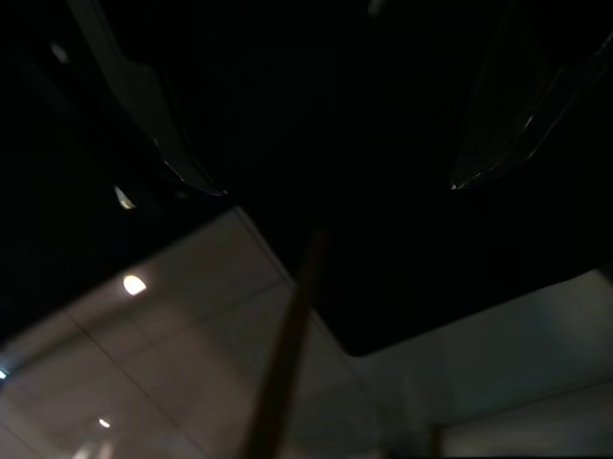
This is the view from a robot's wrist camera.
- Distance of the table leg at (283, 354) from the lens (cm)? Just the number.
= 56.9
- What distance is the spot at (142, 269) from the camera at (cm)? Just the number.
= 92.3
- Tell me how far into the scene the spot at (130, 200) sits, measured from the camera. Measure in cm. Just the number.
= 84.7
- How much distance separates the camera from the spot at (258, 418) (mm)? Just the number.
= 486
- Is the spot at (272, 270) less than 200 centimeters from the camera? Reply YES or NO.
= YES
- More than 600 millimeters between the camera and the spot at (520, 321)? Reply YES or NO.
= YES
